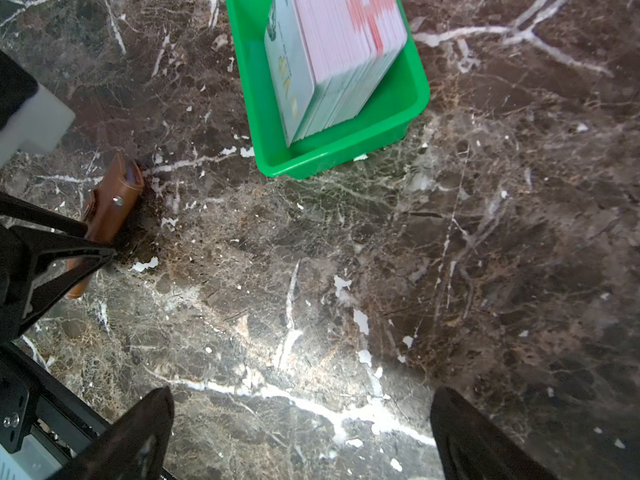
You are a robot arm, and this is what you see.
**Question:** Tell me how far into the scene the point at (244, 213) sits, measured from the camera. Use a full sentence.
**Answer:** In camera coordinates, the point at (244, 213) has a depth of 20.5 cm.

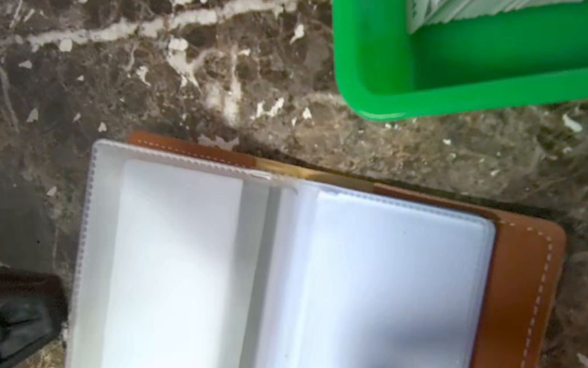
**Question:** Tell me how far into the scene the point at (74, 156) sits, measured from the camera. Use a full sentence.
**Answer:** In camera coordinates, the point at (74, 156) has a depth of 20.0 cm.

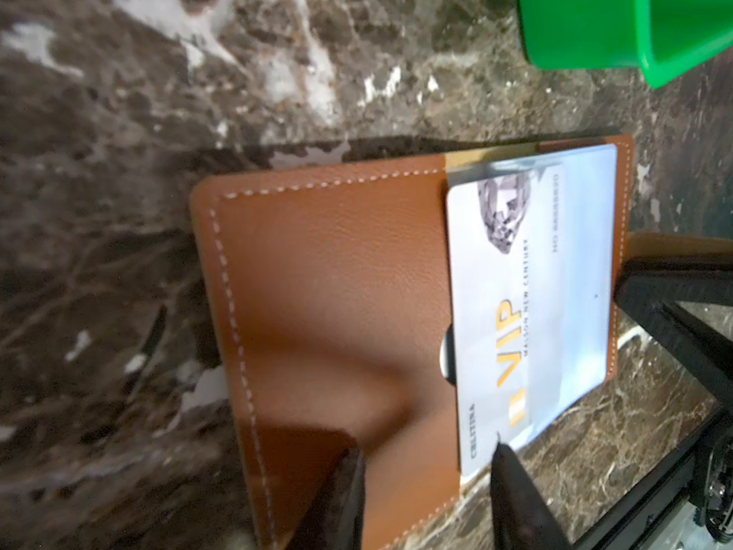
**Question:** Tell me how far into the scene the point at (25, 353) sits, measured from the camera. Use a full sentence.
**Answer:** In camera coordinates, the point at (25, 353) has a depth of 7.6 cm.

